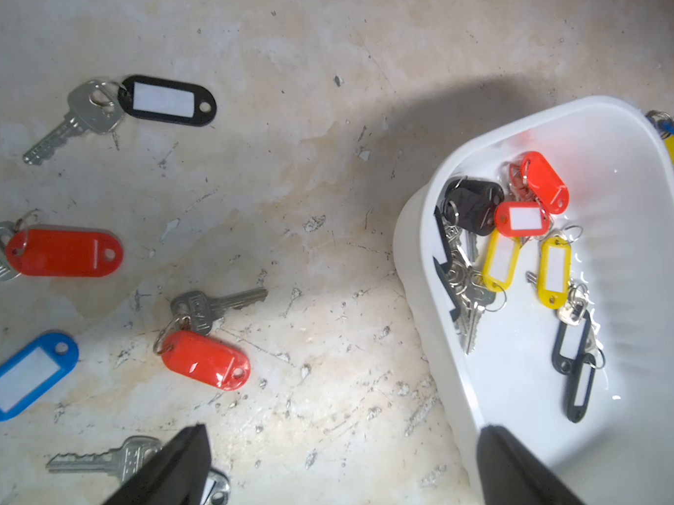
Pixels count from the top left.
On a slide of this picture viewed from its printed side, which way from the blue-tagged key located at x=22, y=380 is the black tag located at x=156, y=99, left or right? Format: JSON -> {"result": "right"}
From the camera's view, which way should the black tag located at x=156, y=99 not be slid if it is meant to get closer to the blue-tagged key located at x=22, y=380 sideways: right or left? Format: JSON -> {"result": "right"}
Which half of the frame is the worse place to drop a tool that must not touch the silver key located at x=91, y=115, right or left? Format: JSON -> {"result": "left"}
